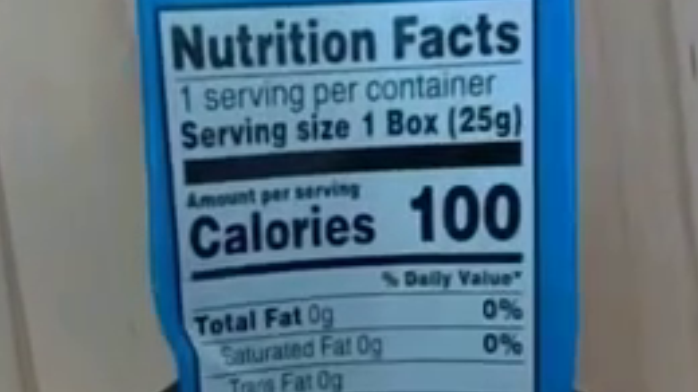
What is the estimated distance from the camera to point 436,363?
0.091 meters

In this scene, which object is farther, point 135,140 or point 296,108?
point 135,140

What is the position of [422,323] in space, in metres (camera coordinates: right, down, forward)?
(0.008, 0.013, 0.091)

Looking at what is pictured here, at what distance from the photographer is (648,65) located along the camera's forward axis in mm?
161

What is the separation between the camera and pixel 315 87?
88 mm

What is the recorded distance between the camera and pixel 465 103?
9.0cm

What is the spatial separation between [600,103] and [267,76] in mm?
90

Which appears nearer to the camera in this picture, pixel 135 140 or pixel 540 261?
pixel 540 261

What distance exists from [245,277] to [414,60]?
28 mm

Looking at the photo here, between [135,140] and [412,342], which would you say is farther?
[135,140]

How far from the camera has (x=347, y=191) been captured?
89 mm

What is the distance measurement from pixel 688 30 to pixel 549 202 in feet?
0.281

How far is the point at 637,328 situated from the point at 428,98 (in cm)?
9.2

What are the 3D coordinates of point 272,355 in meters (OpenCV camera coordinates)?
(-0.008, 0.017, 0.089)

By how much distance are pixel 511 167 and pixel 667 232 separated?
3.24 inches

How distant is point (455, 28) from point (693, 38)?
0.089m

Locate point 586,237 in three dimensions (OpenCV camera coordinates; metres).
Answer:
(0.043, 0.008, 0.161)

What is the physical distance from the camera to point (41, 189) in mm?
152

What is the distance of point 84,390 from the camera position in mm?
154

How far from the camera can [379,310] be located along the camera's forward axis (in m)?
0.090

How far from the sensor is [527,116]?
9.1 cm
